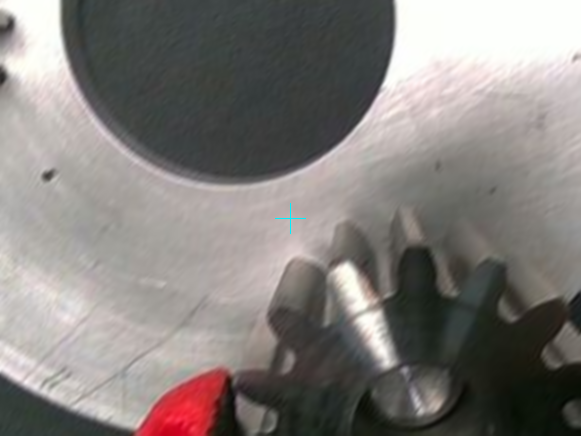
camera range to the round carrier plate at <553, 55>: 4.7 inches
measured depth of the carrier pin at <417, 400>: 3.8 inches
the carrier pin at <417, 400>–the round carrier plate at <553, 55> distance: 2.2 inches
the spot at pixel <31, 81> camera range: 5.0 inches
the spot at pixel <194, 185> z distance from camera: 5.0 inches
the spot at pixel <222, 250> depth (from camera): 5.1 inches
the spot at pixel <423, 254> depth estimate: 3.6 inches
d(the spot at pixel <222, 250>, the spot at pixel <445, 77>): 1.7 inches
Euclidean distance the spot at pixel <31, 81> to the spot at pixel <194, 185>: 1.1 inches
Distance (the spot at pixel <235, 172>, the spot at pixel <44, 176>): 1.1 inches
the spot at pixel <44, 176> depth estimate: 5.1 inches
